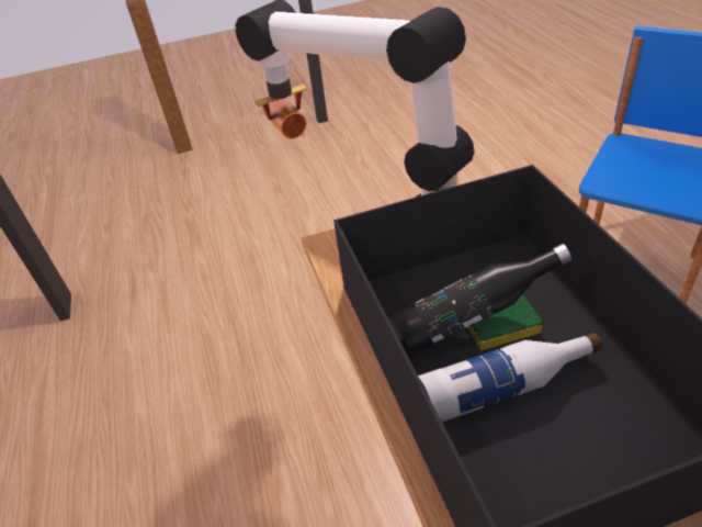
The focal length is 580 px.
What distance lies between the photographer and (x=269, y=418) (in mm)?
1935

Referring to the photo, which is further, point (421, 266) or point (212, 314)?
point (212, 314)

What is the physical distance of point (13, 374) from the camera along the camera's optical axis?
2.192 metres

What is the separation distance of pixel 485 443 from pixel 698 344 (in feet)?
1.078

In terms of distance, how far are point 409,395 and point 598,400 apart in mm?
311

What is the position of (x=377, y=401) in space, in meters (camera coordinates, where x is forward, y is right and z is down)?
(0.952, 0.044, 0.225)

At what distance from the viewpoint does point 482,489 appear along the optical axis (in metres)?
0.823

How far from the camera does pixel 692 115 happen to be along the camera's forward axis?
198.3 cm

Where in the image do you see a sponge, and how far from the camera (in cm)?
(507, 325), 100.1 cm

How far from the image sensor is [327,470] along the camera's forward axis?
1.777 meters

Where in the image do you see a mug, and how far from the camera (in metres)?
[292, 123], 1.481 metres

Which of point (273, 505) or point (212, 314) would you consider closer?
point (273, 505)

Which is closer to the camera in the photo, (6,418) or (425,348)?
(425,348)

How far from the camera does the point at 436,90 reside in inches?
41.99

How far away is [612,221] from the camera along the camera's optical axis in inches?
98.54

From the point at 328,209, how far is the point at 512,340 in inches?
72.69

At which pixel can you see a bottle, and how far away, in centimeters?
[500, 374], 87.9 centimeters

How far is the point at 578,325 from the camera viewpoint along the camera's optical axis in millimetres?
1024

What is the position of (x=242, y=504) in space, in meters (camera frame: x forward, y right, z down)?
(1.724, -0.320, 0.712)

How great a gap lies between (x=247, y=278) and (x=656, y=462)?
1868 millimetres
